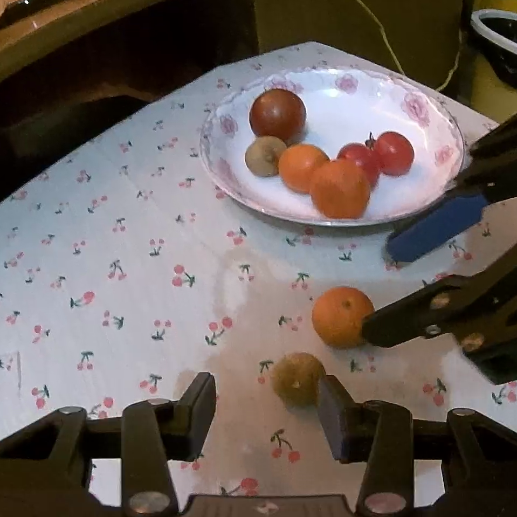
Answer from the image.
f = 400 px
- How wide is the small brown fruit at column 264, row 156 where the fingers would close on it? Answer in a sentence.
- Measured across, the small brown fruit at column 264, row 156 comes to 2.2 centimeters.
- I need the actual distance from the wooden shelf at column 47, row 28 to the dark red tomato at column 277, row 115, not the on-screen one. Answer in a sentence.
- The Euclidean distance from the wooden shelf to the dark red tomato measures 19.5 centimeters.
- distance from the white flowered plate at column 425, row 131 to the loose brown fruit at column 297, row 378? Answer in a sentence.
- From the white flowered plate to the loose brown fruit at column 297, row 378 it is 20.9 centimeters.
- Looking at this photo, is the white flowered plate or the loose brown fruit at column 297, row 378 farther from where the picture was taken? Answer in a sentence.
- Between the white flowered plate and the loose brown fruit at column 297, row 378, the greater distance from the camera belongs to the white flowered plate.
